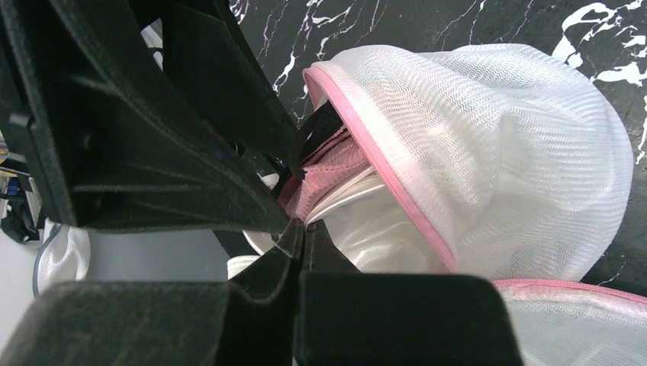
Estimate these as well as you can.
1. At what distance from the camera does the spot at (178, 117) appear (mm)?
100
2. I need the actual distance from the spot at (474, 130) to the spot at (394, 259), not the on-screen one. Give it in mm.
96
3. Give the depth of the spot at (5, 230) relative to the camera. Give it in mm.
2095
